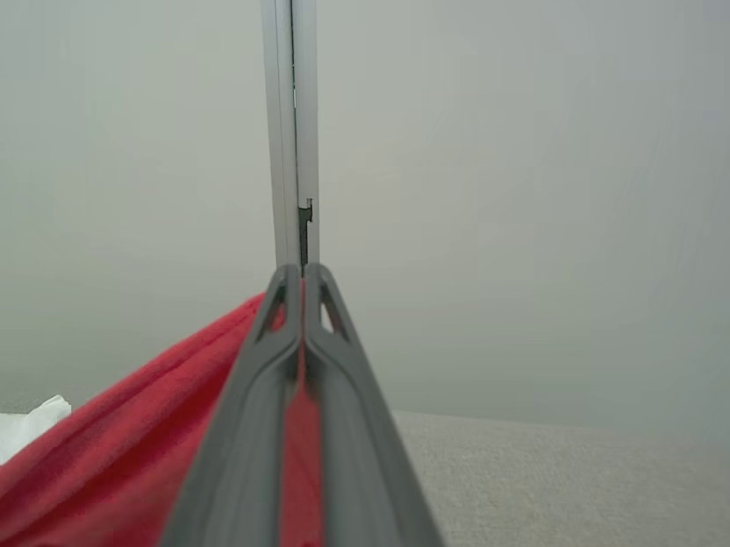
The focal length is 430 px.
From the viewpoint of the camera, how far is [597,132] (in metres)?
0.562

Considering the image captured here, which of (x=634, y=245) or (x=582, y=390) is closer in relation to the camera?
(x=634, y=245)

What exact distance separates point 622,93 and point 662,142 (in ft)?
0.260

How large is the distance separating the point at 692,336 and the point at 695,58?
36.3 centimetres

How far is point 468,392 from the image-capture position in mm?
716

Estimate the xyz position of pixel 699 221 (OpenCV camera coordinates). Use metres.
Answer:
(0.423, -0.067, 0.588)

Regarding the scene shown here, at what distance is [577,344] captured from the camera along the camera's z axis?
666 millimetres

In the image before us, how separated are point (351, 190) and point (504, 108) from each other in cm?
22.3

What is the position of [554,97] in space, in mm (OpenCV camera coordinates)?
(232, -219, 551)

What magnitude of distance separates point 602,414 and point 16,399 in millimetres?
771

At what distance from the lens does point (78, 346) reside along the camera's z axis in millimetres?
757

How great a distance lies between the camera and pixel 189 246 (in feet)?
2.186

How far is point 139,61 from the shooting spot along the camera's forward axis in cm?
56.7

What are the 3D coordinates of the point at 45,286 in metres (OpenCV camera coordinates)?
(-0.587, 0.025, 0.716)

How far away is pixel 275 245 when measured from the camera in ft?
2.148

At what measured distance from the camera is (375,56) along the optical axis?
551 millimetres

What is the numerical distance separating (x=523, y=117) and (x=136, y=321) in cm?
68.9

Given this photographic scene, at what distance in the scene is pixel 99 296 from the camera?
2.341 feet

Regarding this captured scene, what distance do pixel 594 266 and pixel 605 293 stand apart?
0.044 m

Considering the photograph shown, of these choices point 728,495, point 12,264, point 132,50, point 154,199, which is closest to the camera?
point 728,495

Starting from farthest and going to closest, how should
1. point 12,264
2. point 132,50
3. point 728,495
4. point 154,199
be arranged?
point 12,264 → point 154,199 → point 132,50 → point 728,495

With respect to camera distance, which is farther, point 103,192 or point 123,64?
point 103,192

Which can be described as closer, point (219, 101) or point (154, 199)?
point (219, 101)
